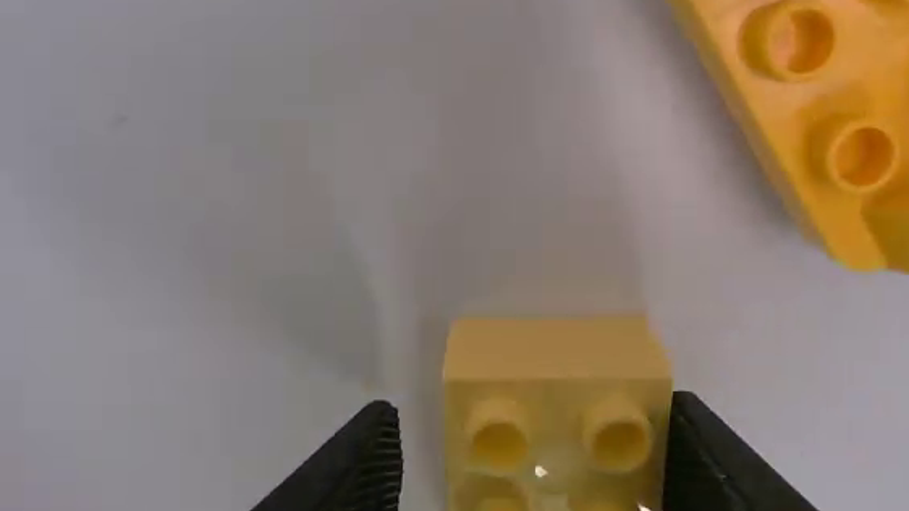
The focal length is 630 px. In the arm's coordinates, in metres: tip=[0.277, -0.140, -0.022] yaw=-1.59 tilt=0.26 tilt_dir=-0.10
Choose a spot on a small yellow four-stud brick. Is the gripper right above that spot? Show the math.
Small yellow four-stud brick: pixel (557, 442)
Where the gripper would land: (533, 432)
Offset right in the image ≈ 0.003 m
Offset up in the image ≈ 0.004 m
Image right, in the arm's axes = (cos(yaw), sin(yaw)) = (cos(-1.59), sin(-1.59)) = (-0.019, -1.000)
Image up, in the arm's axes = (-sin(yaw), cos(yaw)) = (1.000, -0.019)
Move = offset right * image right + offset up * image up = 0.003 * (-0.019, -1.000) + 0.004 * (1.000, -0.019) = (0.004, -0.003) m
New position = tip + move = (0.277, -0.140) + (0.004, -0.003) = (0.281, -0.143) m
Length of the move = sqrt(0.004^2 + (-0.003)^2) = 0.005 m
Lined up (within 0.02 m)? 0.005 < 0.02, so yes
